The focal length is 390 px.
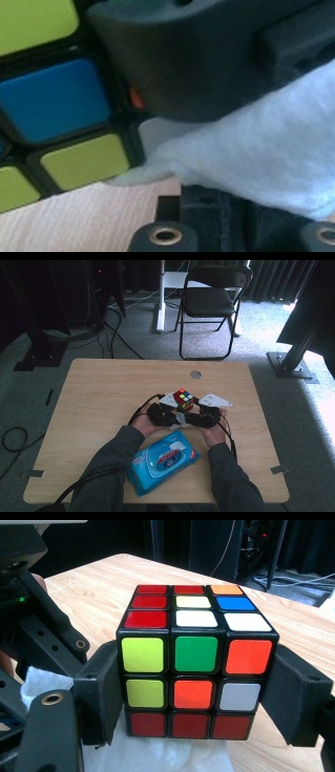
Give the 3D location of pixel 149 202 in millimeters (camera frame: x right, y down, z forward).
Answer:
(-8, 33, 169)

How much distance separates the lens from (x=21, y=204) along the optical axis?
6.7cm

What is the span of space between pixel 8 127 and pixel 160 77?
2.2cm

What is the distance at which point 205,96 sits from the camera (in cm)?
4.9

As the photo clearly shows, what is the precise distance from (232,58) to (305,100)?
20mm

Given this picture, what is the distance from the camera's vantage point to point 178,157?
83mm

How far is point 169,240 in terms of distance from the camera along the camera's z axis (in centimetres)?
8.6

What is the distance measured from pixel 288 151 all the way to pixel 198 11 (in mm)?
40

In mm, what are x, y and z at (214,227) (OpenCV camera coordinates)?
(11, 24, 91)

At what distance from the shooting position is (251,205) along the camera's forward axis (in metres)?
0.093

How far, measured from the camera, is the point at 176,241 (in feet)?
0.268

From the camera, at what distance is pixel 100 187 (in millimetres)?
172

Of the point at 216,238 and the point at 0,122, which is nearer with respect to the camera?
the point at 0,122

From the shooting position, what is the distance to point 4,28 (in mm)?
42

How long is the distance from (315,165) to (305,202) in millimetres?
16

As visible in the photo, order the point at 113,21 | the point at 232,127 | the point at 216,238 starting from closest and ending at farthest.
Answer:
the point at 113,21
the point at 232,127
the point at 216,238

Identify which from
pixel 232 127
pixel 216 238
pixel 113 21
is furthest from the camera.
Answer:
pixel 216 238

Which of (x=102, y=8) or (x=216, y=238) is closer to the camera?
(x=102, y=8)

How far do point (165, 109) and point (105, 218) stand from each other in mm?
123

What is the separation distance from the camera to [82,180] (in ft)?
0.224

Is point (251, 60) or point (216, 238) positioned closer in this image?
point (251, 60)

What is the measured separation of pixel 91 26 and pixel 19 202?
36mm

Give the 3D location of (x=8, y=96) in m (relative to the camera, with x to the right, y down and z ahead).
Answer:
(-0.019, -0.003, 0.048)
